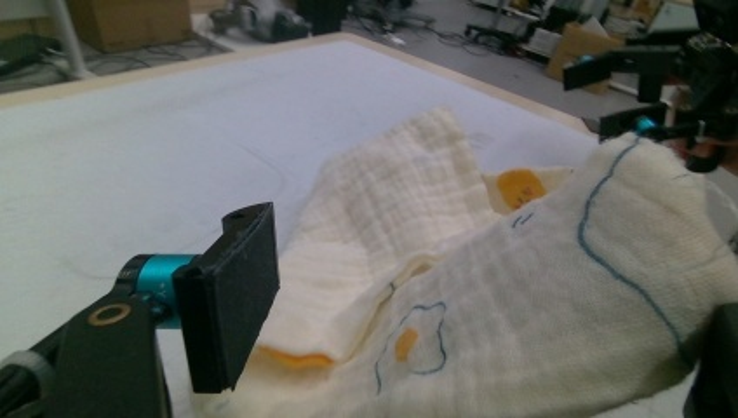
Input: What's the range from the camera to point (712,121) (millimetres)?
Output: Its depth is about 267 millimetres.
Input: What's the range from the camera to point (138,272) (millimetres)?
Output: Its depth is about 79 millimetres.
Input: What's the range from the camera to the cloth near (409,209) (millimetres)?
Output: Its depth is about 204 millimetres.
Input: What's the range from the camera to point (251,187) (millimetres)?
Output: Its depth is about 277 millimetres.
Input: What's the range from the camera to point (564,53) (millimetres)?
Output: Its depth is about 2697 millimetres.
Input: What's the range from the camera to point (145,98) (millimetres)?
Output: Its depth is about 355 millimetres.
